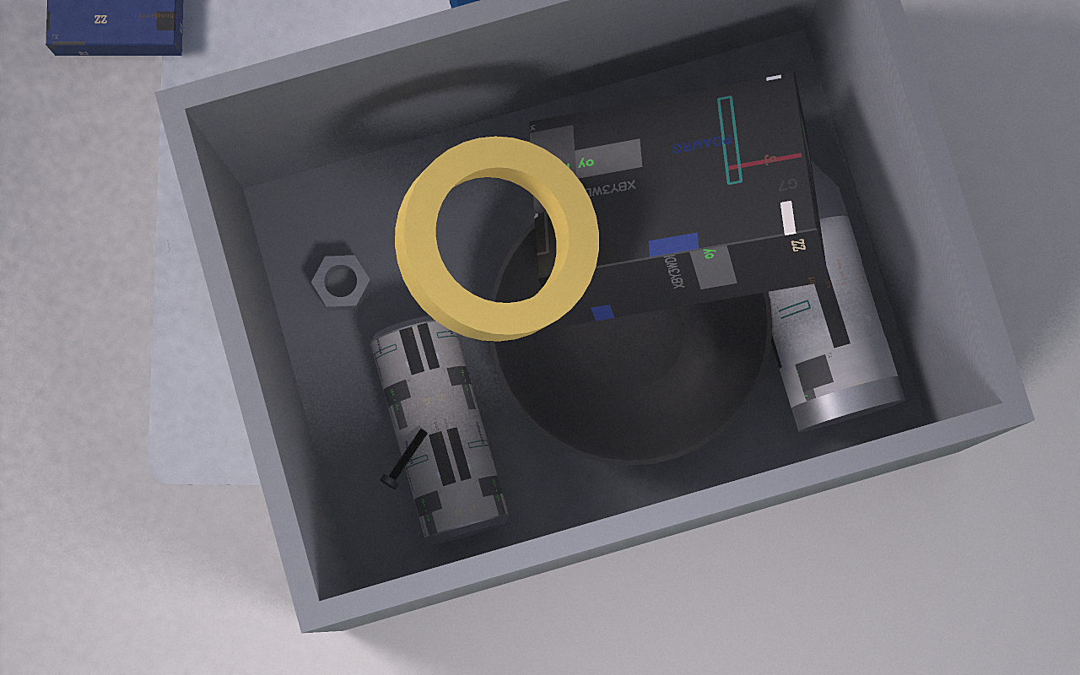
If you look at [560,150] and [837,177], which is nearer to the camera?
[560,150]

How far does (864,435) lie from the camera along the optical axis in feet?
4.43

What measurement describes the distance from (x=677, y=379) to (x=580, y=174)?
0.16m

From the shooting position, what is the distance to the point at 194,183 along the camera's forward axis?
115.3cm

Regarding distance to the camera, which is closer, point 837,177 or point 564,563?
point 564,563

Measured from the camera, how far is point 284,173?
1.36 meters

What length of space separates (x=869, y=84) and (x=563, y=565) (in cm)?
34.1

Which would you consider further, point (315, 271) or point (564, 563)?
point (315, 271)

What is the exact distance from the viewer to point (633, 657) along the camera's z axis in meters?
1.34

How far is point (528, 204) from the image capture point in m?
1.37

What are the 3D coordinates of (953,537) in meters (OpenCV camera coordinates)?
(0.258, 0.124, 1.345)

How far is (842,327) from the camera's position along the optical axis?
1.29 meters

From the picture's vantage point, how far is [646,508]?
112.8 centimetres

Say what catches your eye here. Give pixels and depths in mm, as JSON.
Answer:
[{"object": "can", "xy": [450, 424], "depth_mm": 1301}]

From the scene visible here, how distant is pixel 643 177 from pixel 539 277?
3.39 inches

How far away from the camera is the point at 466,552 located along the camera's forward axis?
1342mm

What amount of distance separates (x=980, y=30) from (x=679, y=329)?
0.909 feet

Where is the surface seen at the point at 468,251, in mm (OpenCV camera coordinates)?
(-45, -54, 1367)
